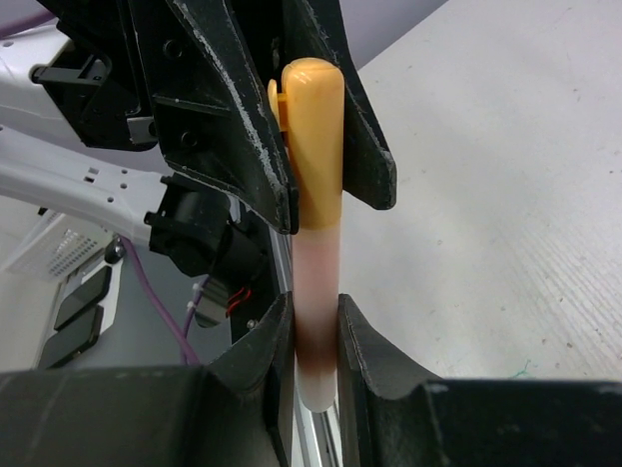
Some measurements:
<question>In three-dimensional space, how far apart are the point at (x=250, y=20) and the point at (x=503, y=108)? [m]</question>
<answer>0.348m.</answer>
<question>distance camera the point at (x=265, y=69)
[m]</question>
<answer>0.141m.</answer>
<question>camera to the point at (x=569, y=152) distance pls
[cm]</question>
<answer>33.1cm.</answer>
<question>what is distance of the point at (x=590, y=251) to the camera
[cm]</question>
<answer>28.2cm.</answer>
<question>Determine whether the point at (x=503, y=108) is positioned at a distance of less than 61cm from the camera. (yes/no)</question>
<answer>Yes.</answer>
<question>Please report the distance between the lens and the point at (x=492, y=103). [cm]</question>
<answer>40.9cm.</answer>
